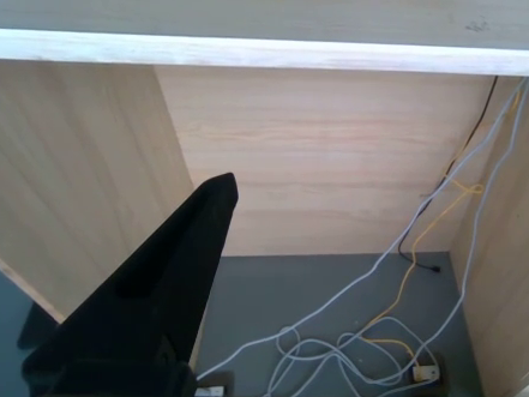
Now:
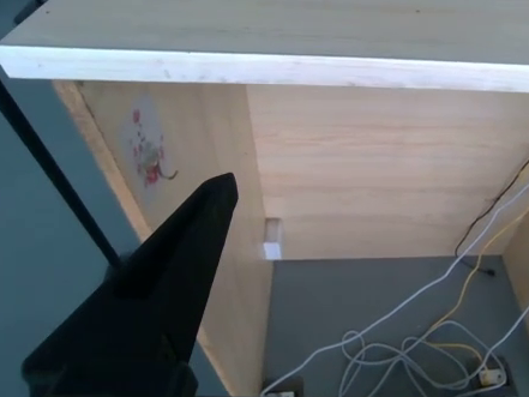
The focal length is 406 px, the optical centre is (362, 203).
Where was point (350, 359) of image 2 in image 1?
[284, 354]
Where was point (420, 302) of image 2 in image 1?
[360, 298]
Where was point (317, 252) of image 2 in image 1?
[260, 247]
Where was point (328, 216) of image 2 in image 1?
[264, 211]
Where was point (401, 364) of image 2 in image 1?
[334, 359]
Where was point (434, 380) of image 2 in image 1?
[366, 376]
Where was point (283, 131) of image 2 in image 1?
[202, 125]
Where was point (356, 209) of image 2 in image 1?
[291, 204]
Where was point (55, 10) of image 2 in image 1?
out of view
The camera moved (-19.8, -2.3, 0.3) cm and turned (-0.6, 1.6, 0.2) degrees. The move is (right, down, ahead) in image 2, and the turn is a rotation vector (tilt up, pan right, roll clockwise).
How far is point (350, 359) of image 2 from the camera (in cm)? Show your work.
In image 1: (284, 354)
Lens distortion: small
Corrected for the turn = (284, 354) rotated by (0.6, -1.6, -0.2) degrees = (273, 350)
Parallax in x = 273 - 350 = -77 px
Pixels from centre = 273 - 362 = -89 px
Depth = (focal length * move right - pixels from centre * move ahead) / parallax = (406 * (-19.8) - (-89) * 0.3) / (-77) = (-8038.8 - (-26.7)) / (-77) = -8012.1 / (-77) = 104.1 cm
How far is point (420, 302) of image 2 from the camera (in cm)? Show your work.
In image 1: (360, 298)
Lens distortion: small
Corrected for the turn = (360, 298) rotated by (0.6, -1.6, -0.2) degrees = (349, 294)
Parallax in x = 349 - 420 = -71 px
Pixels from centre = 349 - 362 = -13 px
Depth = (focal length * move right - pixels from centre * move ahead) / parallax = (406 * (-19.8) - (-13) * 0.3) / (-71) = (-8038.8 - (-3.9)) / (-71) = -8034.9 / (-71) = 113.2 cm
